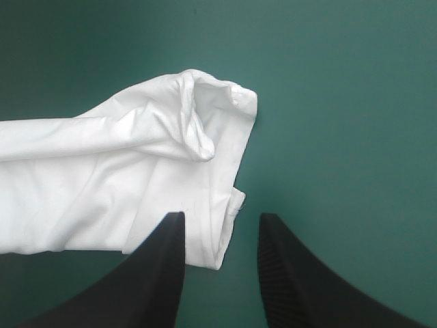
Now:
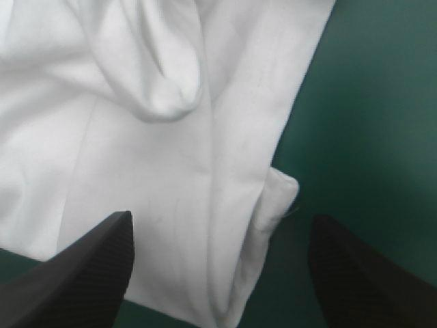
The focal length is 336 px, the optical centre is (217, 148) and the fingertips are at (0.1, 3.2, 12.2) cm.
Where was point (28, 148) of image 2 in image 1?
[118, 183]
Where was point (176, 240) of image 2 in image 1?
[194, 220]
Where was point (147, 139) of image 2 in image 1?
[182, 174]
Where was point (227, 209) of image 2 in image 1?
[215, 205]
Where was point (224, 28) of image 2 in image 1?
[212, 131]
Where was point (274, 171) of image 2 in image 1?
[234, 189]
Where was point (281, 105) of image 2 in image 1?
[235, 162]
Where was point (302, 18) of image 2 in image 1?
[242, 128]
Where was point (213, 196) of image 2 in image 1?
[210, 199]
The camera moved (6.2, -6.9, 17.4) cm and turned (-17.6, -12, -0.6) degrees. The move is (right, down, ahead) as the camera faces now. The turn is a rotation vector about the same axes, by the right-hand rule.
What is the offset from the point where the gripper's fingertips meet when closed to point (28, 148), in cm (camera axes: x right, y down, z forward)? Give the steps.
In image 1: (118, 183)
Lens distortion: small
Corrected for the turn = (118, 183) rotated by (17.6, 12, 0.6) degrees = (191, 78)
Parallax in x = 191 − 28 = 163 px
Pixels from centre = 191 − 217 = -26 px
Depth = (focal length × move right − pixels from centre × move ahead) / parallax = (336 × 6.2 − (-26) × 17.4) / 163 = (2083.2 − (-452.4)) / 163 = 2535.6 / 163 = 15.6 cm
Right of the camera = (x − centre x) × depth / focal length = (28 − 217) × 15.6 / 336 = -8.8 cm
Down from the camera = (y − centre y) × depth / focal length = (148 − 148) × 15.6 / 336 = 0.0 cm
From the fingertips = (right, down, depth) − fingertips = (-8.8, 0.0, 15.6) − (0.1, 3.2, 12.2) = (-8.9, -3.2, 3.4) cm
If I closed now, would that point be between the fingertips? no
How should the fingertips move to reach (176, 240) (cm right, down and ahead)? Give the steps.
In image 1: (194, 220)
Lens distortion: small
Corrected for the turn = (194, 220) rotated by (17.6, 12, 0.6) degrees = (265, 116)
Parallax in y = 116 − 240 = -124 px
Pixels from centre = 116 − 148 = -32 px
Depth = (focal length × move down − pixels from centre × move ahead) / parallax = (336 × (-6.9) − (-32) × 17.4) / (-124) = (-2318.4 − (-556.8)) / (-124) = -1761.6 / (-124) = 14.2 cm
Right of the camera = (x − centre x) × depth / focal length = (176 − 217) × 14.2 / 336 = -1.7 cm
Down from the camera = (y − centre y) × depth / focal length = (240 − 148) × 14.2 / 336 = 3.9 cm
From the fingertips = (right, down, depth) − fingertips = (-1.7, 3.9, 14.2) − (0.1, 3.2, 12.2) = (-1.8, 0.7, 2.0) cm
If I closed now, would that point be between the fingertips? no
